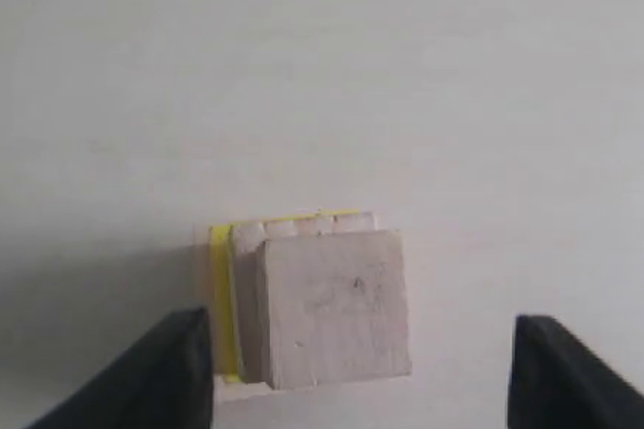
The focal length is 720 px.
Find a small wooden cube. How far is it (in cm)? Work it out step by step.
Location: (330, 290)
Endpoints: (258, 315), (406, 303)
Size in the image = √((406 − 258)² + (315 − 303)²) = 148 px
Actual size ≈ 4.1 cm
Distance from the camera = focal length × actual size / size in the image = 720 × 4.1 / 148 = 19.9 cm
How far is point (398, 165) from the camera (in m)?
0.45
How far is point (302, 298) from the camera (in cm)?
19.5
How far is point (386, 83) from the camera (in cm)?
46.0
